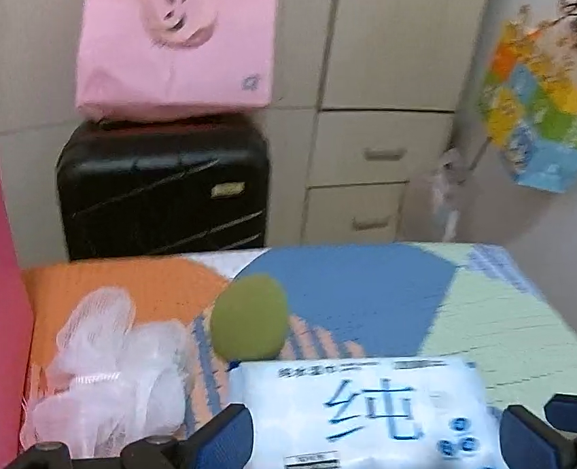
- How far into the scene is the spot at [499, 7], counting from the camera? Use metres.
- approx. 0.954 m
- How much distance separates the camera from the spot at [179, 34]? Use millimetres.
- approx. 744 mm
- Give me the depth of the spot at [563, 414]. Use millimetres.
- approx. 183 mm
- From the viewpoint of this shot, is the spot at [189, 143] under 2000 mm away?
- yes
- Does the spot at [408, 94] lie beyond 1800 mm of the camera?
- no
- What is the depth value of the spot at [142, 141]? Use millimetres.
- approx. 771 mm
